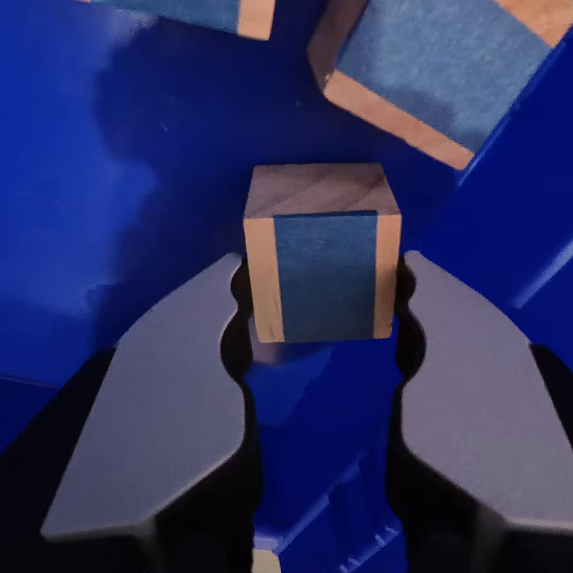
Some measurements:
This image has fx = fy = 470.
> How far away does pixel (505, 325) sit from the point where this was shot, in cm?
9.6 cm.
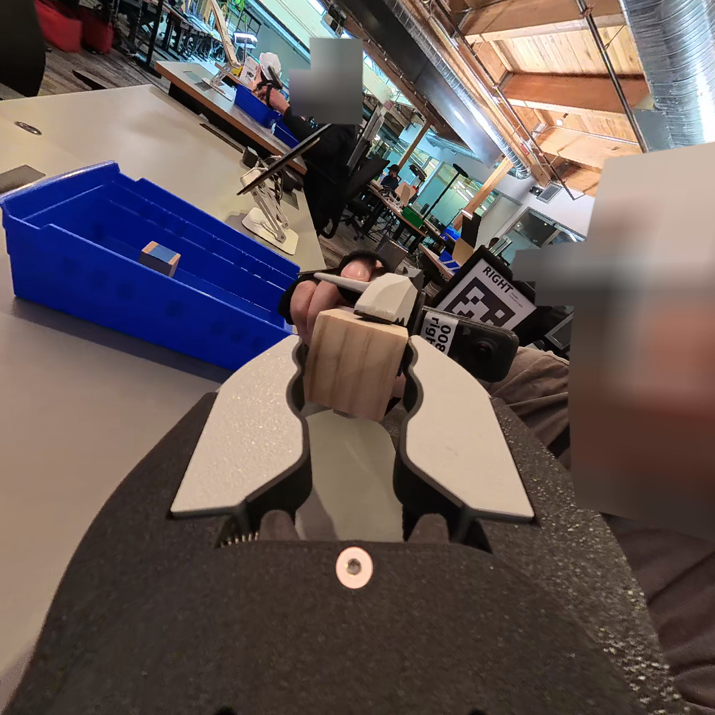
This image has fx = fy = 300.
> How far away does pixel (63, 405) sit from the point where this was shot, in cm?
26.0 cm.
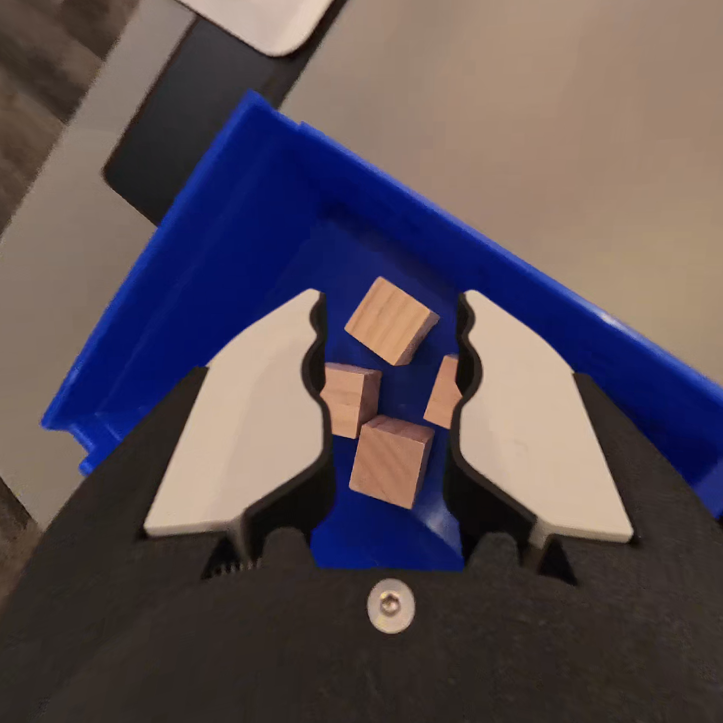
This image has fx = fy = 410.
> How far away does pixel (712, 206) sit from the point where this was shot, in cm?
20.9 cm.
